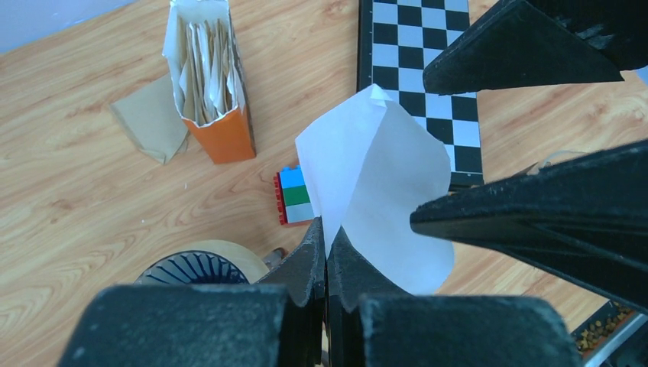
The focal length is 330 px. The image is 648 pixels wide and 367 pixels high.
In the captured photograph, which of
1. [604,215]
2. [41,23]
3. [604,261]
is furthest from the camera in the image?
[41,23]

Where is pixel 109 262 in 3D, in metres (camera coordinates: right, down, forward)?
(-0.259, 0.089, 0.385)

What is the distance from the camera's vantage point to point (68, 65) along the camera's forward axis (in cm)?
44.8

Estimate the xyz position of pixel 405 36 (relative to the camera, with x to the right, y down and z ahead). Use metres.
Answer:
(0.105, -0.210, 0.460)

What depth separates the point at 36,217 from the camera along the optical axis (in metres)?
0.39

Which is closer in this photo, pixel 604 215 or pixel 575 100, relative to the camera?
pixel 604 215

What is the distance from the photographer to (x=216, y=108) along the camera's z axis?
31.8cm

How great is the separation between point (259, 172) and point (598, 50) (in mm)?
367

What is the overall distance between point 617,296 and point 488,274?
1.169 feet

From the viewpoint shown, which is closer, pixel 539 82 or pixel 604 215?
pixel 604 215

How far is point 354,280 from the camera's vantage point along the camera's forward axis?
0.269ft

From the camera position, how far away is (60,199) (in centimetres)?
40.0

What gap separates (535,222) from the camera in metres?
0.08

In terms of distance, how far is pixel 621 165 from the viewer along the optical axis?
63 millimetres

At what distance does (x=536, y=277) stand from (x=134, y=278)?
496 millimetres

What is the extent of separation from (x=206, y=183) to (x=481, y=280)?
37.0 cm

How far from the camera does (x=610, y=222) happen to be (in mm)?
64
